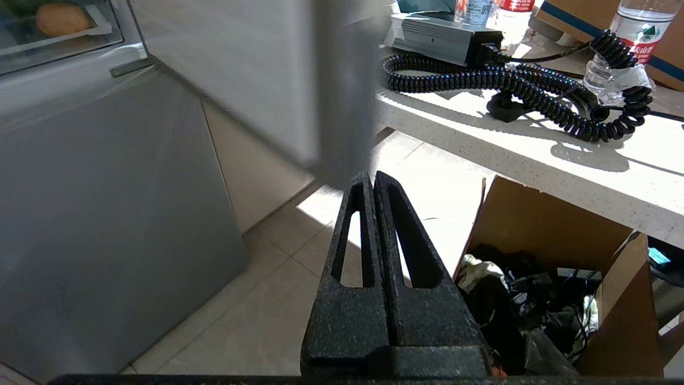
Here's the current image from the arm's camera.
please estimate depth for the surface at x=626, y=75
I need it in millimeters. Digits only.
381
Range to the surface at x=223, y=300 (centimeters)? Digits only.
112.5
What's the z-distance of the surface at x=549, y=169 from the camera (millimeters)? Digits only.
399
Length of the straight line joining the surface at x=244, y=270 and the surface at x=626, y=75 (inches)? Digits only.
44.0
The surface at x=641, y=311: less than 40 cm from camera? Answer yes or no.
No.
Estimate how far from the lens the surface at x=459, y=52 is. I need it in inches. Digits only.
20.0
